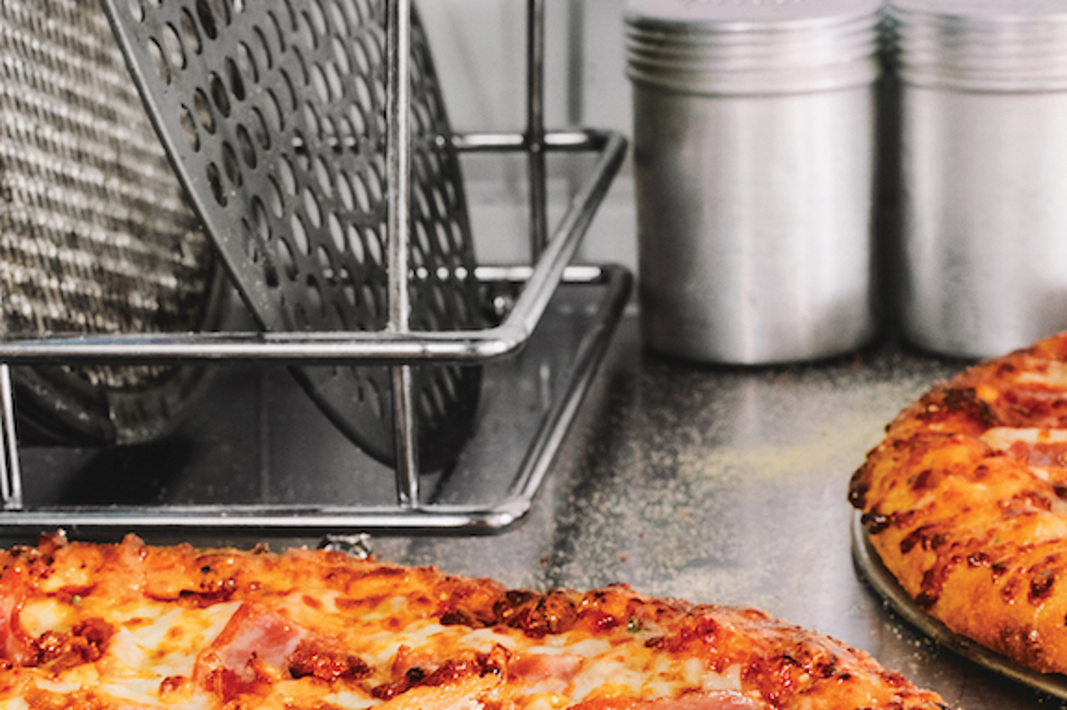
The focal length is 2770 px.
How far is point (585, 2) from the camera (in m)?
0.783
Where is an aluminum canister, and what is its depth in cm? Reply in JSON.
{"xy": [754, 167], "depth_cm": 70.8}
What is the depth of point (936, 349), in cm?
74.1
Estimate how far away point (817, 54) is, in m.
0.701
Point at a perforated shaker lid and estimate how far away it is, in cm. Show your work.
Pixel: (754, 36)
Edge pixels: (628, 38), (876, 36)
Size in pixels = √((876 − 628)² + (38 − 36)²) = 248 px
Actual size ≈ 6.3 cm
Depth = focal length × actual size / size in pixels = 2770 × 6.3 / 248 = 70.4 cm
